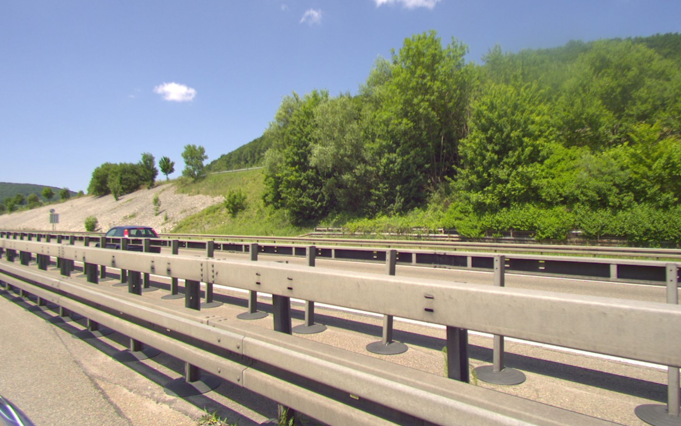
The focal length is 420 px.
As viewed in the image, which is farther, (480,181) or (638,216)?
(480,181)

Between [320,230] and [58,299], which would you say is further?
[320,230]

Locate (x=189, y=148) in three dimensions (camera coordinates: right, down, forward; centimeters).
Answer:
(-2512, -1041, 6958)

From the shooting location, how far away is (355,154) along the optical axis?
1231 inches

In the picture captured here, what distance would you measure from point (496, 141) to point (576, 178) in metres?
4.37

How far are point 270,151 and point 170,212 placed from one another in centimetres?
2694

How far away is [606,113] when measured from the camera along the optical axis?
21898 mm

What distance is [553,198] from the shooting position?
2039cm

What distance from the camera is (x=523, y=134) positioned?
74.1 feet

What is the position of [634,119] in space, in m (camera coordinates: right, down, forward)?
(16.06, -4.95, 22.43)

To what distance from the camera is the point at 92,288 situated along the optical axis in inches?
376

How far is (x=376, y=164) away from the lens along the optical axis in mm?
28373

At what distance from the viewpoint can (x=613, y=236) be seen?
18673mm

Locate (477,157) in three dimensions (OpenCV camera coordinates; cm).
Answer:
(753, -298, 2272)

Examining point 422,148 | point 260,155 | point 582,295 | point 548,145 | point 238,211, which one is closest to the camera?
point 582,295

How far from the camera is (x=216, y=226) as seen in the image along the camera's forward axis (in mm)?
44553

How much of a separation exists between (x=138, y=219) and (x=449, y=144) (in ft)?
162

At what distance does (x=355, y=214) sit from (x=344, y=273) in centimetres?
1806

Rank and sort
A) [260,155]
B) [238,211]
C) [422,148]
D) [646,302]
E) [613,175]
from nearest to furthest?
[646,302] < [613,175] < [422,148] < [260,155] < [238,211]

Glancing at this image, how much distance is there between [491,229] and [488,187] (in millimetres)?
2224

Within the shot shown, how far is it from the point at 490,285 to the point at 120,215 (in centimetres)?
7115

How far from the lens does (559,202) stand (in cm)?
2032

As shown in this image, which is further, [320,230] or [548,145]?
[320,230]
